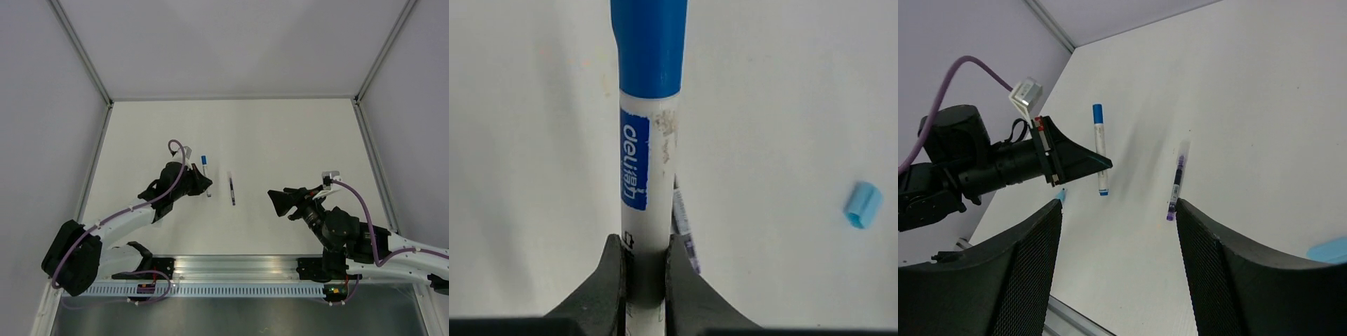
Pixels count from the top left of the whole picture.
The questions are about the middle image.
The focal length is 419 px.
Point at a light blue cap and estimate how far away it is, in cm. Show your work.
Pixel: (861, 203)
Endpoints: (848, 198), (877, 212)
Size in pixels = sqrt((877 - 848)^2 + (212 - 198)^2) = 32 px
Real size ≈ 2.7 cm
Distance = focal length * real size / size in pixels = 419 * 2.7 / 32 = 35.4 cm
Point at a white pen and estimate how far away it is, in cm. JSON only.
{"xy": [648, 164], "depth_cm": 11.0}
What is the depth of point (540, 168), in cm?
22.1
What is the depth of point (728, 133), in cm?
29.7
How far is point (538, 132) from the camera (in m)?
0.22
